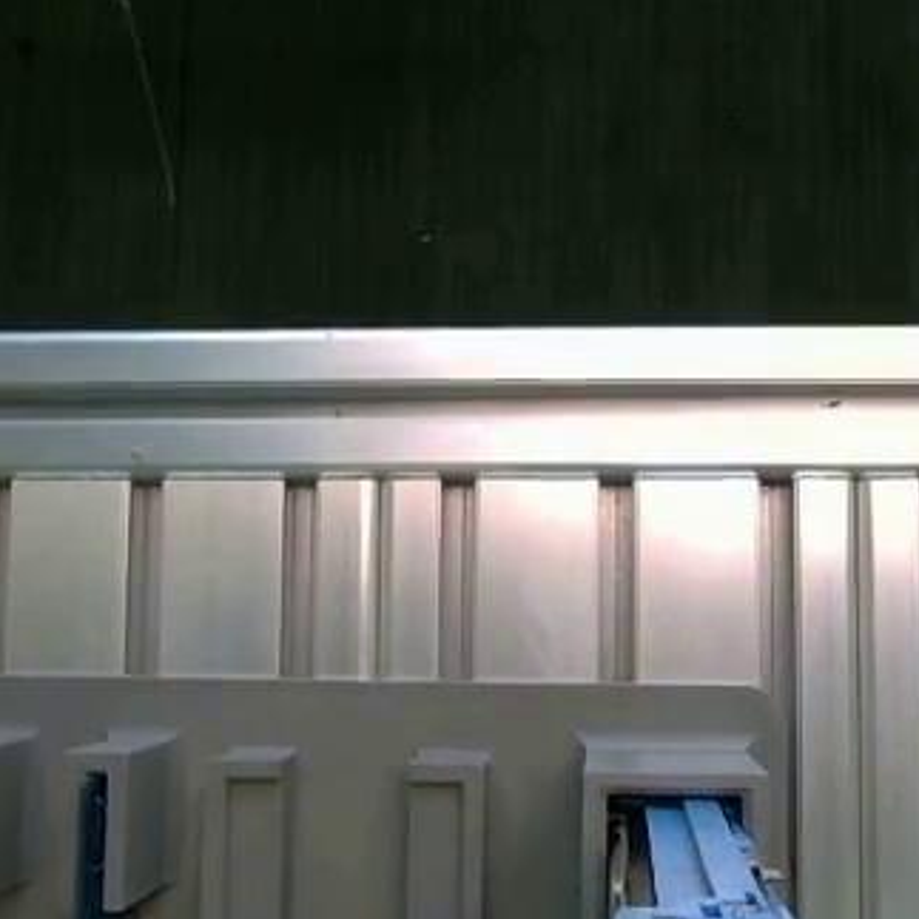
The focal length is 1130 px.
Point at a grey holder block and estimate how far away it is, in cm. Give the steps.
Pixel: (248, 803)
Opposite edges: (199, 880), (290, 882)
Size in the image = √((290 − 199)² + (882 − 880)²) = 91 px
Physical size ≈ 2.1 cm
Distance = focal length × physical size ÷ size in the image = 1130 × 2.1 ÷ 91 = 26.1 cm
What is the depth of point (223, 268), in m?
1.095
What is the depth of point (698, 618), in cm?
27.7
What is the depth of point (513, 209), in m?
1.087
